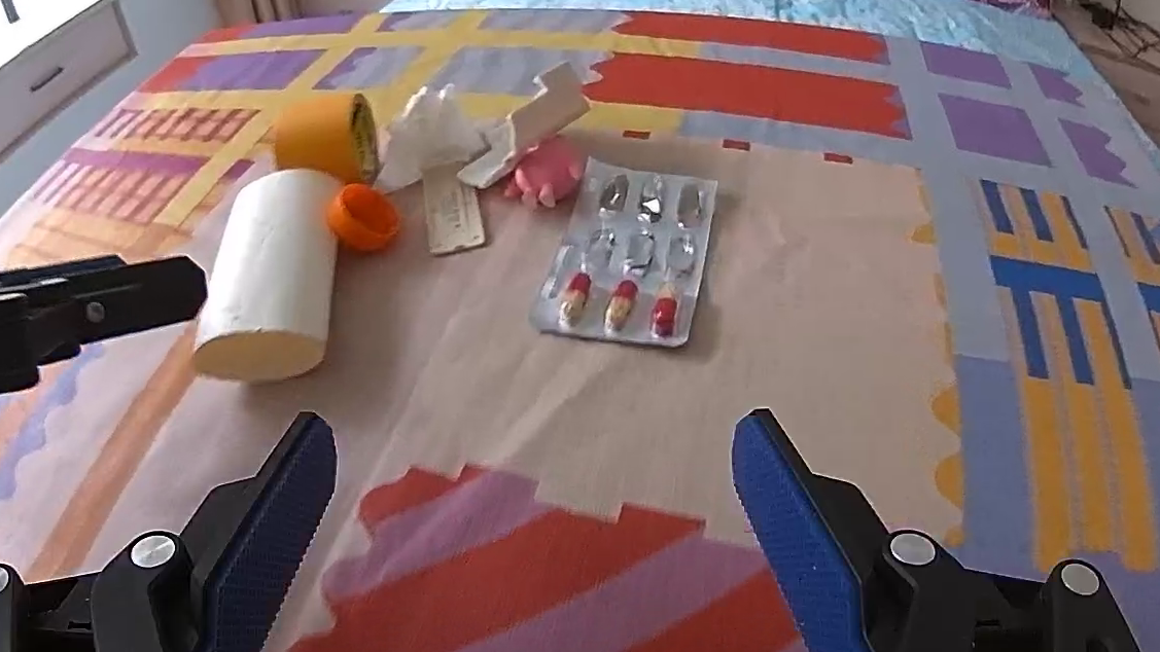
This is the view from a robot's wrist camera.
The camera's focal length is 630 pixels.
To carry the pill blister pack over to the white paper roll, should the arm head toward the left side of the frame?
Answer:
Yes.
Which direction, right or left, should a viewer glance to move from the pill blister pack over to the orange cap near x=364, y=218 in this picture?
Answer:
Left.
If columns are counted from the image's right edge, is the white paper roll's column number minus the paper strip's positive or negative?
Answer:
Positive.
